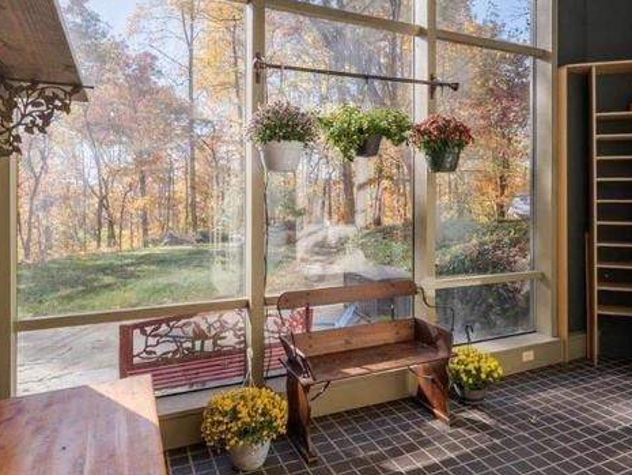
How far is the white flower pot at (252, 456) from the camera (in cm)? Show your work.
Edge pixels: (228, 453), (269, 453)
Real size ≈ 21.2 cm
Size in the image = 269 - 228 = 41 px
Focal length ≈ 480 px
Distance from the camera = focal length · real size / size in the image = 480 · 21.2 / 41 = 248.2 cm
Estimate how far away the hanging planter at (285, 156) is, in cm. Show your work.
Edge pixels: (260, 147), (305, 147)
Real size ≈ 25.1 cm
Size in the image = 305 - 260 = 45 px
Distance from the camera = focal length · real size / size in the image = 480 · 25.1 / 45 = 267.7 cm
